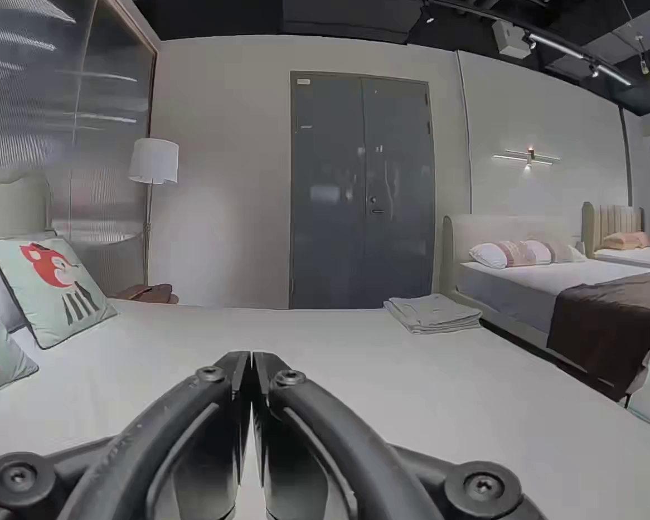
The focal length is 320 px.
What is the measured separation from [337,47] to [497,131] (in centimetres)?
197.9

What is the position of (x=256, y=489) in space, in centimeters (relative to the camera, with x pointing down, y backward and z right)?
(34.9, -39.5, -8.3)

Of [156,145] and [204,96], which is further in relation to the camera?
[204,96]

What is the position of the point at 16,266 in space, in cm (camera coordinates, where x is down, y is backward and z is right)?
(5.5, -66.1, -94.4)

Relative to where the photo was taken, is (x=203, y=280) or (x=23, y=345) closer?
(x=23, y=345)

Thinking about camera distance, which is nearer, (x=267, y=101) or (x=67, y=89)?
(x=67, y=89)

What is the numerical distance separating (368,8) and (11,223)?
307.7cm

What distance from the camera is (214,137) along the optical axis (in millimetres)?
2646

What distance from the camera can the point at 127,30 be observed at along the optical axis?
1787mm

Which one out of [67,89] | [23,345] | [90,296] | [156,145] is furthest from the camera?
[156,145]

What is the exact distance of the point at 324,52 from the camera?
270.2cm

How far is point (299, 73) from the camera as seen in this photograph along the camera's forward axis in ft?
8.842

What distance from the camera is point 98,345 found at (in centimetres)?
77.2

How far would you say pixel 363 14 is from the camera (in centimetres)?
233.0

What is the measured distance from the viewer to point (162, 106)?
2.514 m

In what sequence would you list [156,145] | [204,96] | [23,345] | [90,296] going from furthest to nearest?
[204,96]
[156,145]
[90,296]
[23,345]

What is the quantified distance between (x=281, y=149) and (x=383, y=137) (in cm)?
99.7

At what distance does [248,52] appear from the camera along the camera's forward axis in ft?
8.471

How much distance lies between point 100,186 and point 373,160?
93.25 inches

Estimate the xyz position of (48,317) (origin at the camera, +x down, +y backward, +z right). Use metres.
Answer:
(0.209, -0.699, -0.818)

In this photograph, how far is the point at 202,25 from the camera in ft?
8.060

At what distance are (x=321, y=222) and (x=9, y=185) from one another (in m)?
2.440

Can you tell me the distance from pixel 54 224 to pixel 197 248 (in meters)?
1.497
